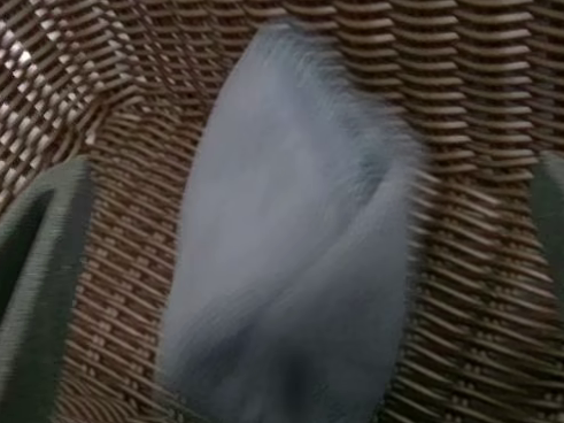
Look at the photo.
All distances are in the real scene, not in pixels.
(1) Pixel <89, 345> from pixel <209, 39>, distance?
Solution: 129 millimetres
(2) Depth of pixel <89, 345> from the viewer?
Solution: 274 millimetres
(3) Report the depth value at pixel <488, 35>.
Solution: 231 millimetres
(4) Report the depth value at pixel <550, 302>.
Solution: 238 millimetres
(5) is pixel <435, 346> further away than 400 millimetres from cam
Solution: No
